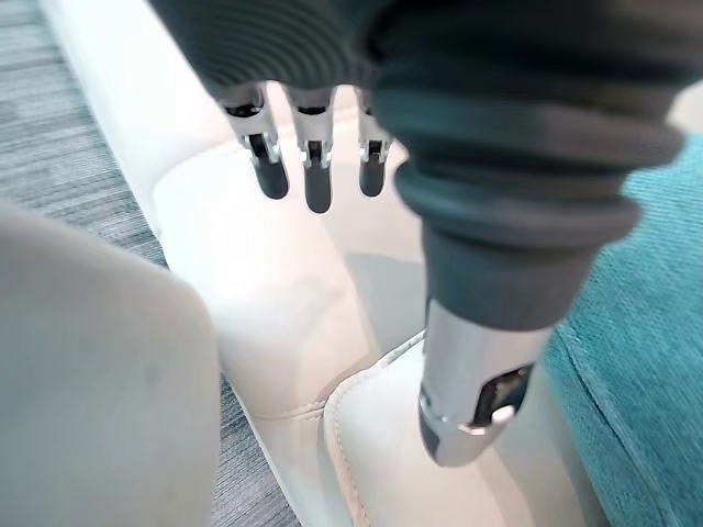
Taking depth into account, pixel [382, 129] and pixel [514, 298] are 3.9 cm apart.
As the crow flies, pixel [516, 403] to pixel [467, 354] is 1.8 cm.
Relative to the camera, pixel [516, 403] sits at a depth of 7.3 cm.
The camera's distance to pixel [467, 354] comes out to 6.8 cm.
Between pixel [514, 298] and pixel [314, 411], the more distant from the lens is pixel [314, 411].
Between pixel [664, 374] and pixel [382, 129], the one that comes first in depth is pixel [382, 129].
